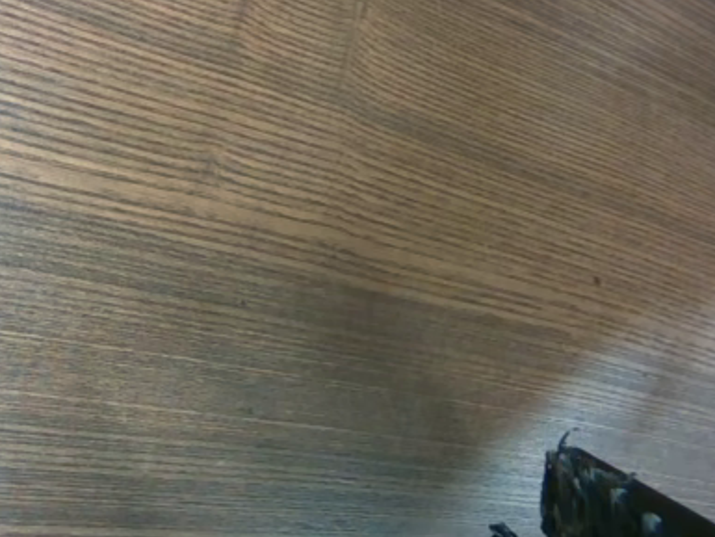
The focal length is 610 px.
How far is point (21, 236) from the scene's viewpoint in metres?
0.146

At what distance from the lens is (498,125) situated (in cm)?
22.4

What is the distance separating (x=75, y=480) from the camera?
15.3 centimetres

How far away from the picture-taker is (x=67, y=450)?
152 millimetres

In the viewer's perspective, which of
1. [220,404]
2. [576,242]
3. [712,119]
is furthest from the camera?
[712,119]

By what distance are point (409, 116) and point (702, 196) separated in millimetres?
150

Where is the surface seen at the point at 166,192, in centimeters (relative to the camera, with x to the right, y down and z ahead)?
(-5.4, -2.2, 16.4)

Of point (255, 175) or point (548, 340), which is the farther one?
point (548, 340)

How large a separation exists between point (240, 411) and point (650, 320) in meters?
0.177

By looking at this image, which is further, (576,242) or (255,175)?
(576,242)

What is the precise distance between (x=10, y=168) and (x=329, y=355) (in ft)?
0.353

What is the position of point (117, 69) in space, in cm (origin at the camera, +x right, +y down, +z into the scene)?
(-6.6, -5.5, 15.7)

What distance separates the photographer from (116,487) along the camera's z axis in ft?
0.521

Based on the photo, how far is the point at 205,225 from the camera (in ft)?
0.559

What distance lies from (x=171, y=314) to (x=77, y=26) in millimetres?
83

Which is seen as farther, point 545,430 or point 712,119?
point 712,119

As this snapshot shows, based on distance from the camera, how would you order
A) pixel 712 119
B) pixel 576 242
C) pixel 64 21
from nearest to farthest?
pixel 64 21, pixel 576 242, pixel 712 119

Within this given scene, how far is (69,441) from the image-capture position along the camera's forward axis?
0.152 m

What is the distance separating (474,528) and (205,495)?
10.1 centimetres

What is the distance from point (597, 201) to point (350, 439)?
135 millimetres

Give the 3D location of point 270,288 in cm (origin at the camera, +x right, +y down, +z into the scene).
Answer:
(-2.7, 0.6, 18.1)

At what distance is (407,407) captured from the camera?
0.677 feet

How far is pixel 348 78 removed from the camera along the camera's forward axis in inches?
7.60
